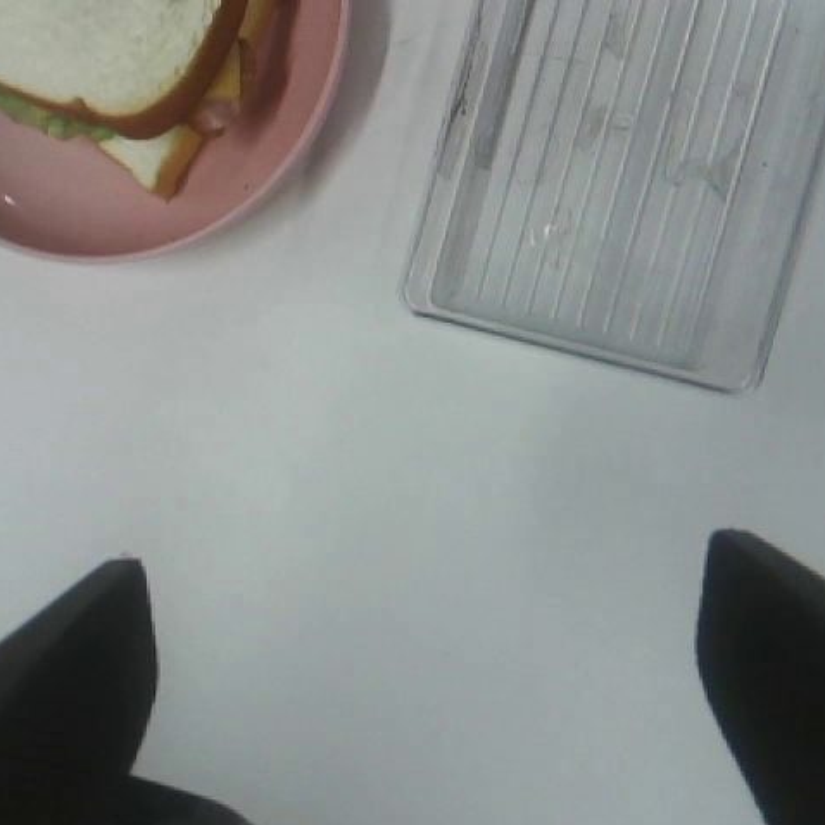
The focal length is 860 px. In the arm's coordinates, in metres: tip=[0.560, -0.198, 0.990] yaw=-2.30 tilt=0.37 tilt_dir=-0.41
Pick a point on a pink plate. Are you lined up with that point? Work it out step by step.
Pink plate: at (50, 197)
Spot straight below the gripper: (465, 453)
Gap right in the picture ≈ -0.173 m
Gap up in the picture ≈ 0.105 m
Picture right, in the arm's axes = (cos(yaw), sin(yaw)) = (cos(-2.30), sin(-2.30)) = (-0.666, -0.746)
Picture up, in the arm's axes = (-sin(yaw), cos(yaw)) = (0.746, -0.666)
Move = gap right × picture right + gap up × picture up = -0.173 × (-0.666, -0.746) + 0.105 × (0.746, -0.666) = (0.194, 0.059) m
Goal = tip + move = (0.560, -0.198) + (0.194, 0.059) = (0.754, -0.139) m
Distance to move = √(0.194² + 0.059²) = 0.203 m
Lined up (within 0.02 m)? 0.203 ≥ 0.02, so no
